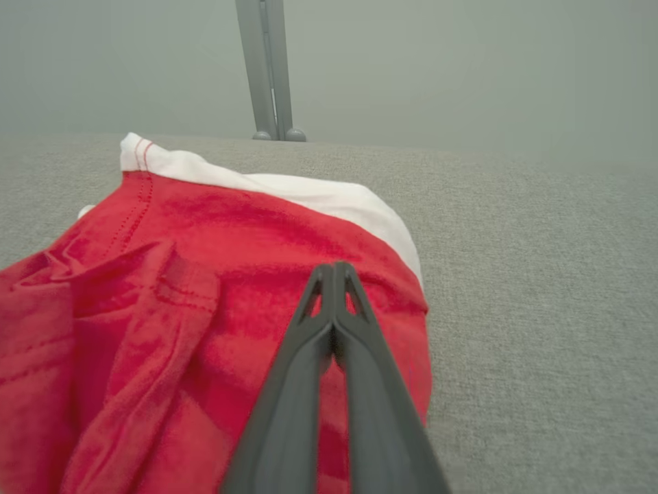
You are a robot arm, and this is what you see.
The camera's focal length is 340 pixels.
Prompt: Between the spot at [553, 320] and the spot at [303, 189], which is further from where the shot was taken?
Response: spot at [553, 320]

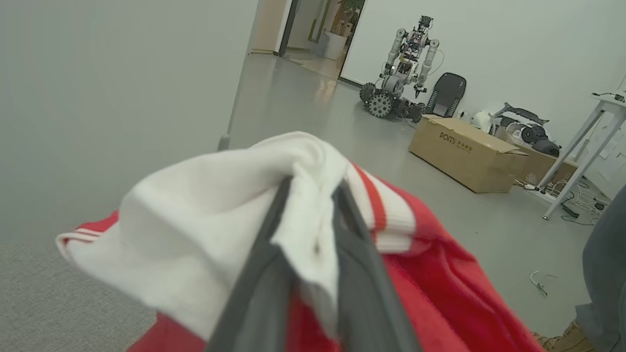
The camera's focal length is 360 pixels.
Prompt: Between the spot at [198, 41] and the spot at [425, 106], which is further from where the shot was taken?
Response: spot at [425, 106]

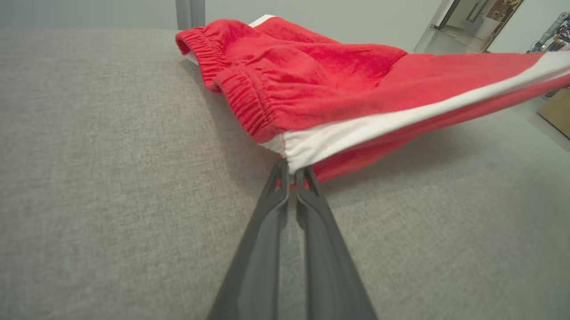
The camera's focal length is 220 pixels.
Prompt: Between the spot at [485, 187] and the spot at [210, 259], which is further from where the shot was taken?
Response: spot at [485, 187]

